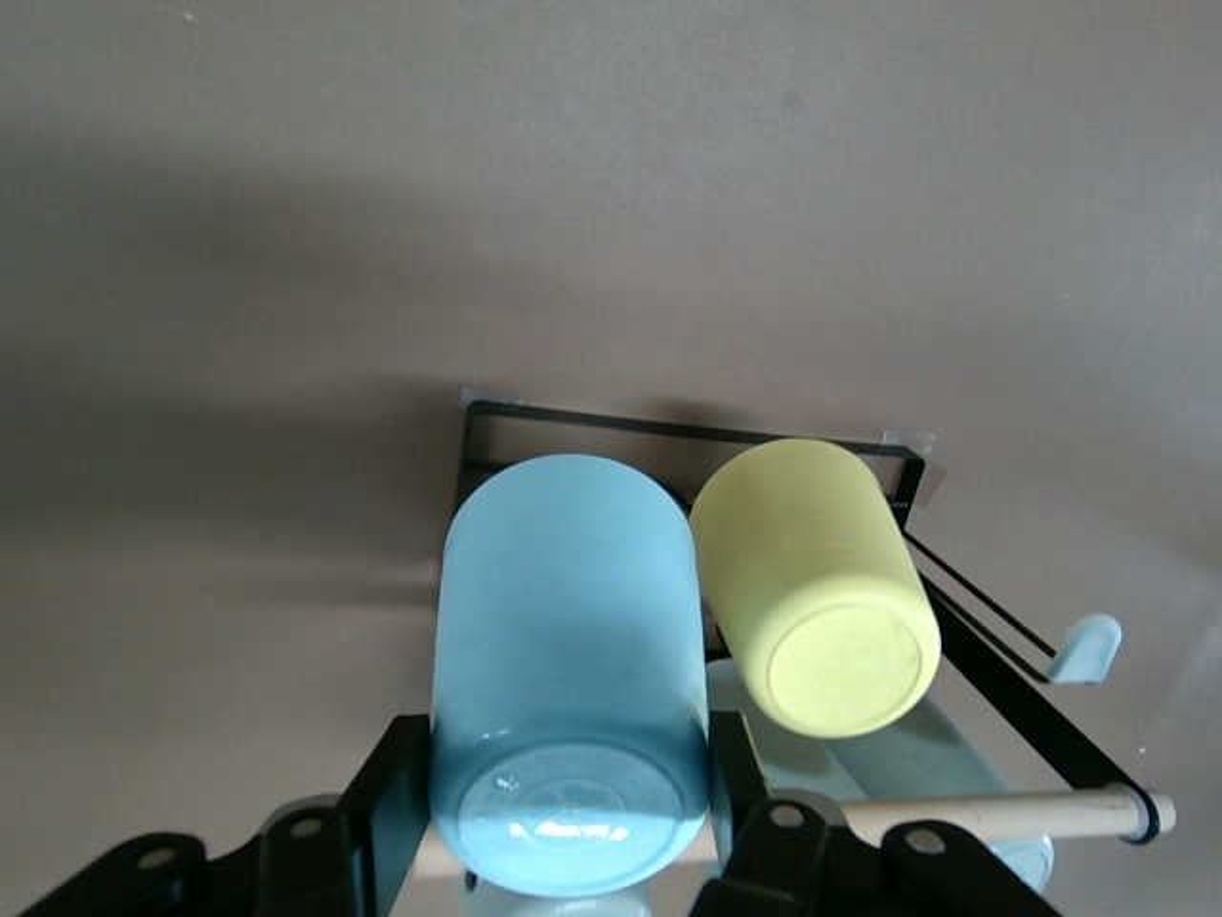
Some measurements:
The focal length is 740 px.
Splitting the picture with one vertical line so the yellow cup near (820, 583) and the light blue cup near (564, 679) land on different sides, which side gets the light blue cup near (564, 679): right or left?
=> left
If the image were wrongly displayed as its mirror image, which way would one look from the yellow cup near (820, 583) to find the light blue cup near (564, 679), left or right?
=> right
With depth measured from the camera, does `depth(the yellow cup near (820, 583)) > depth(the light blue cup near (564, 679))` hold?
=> yes
